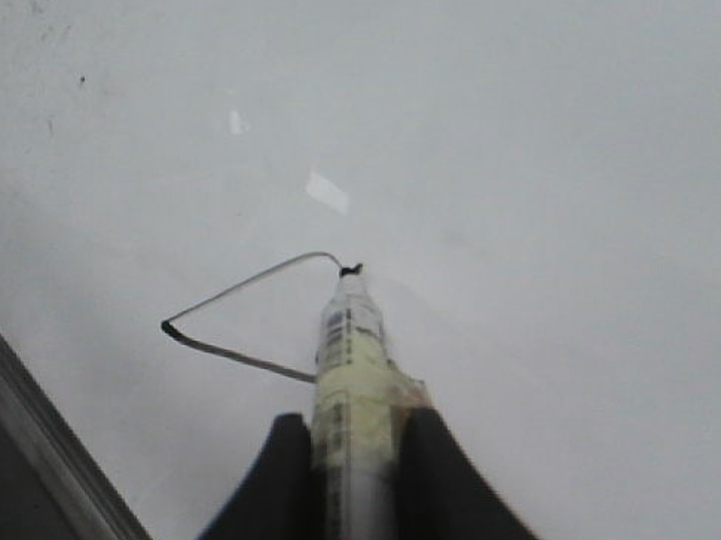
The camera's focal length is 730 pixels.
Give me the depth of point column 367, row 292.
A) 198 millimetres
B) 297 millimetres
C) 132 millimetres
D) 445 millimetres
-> A)
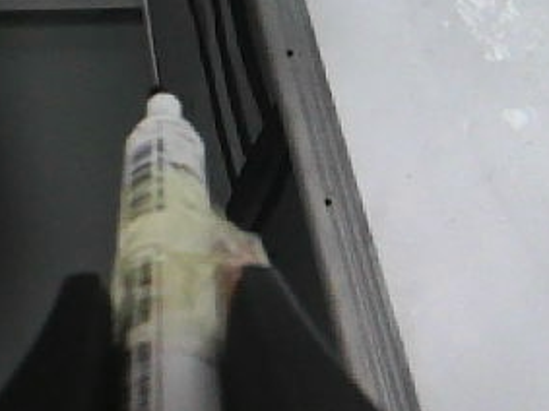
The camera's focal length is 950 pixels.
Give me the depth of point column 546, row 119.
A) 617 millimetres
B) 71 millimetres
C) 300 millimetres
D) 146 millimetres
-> C)
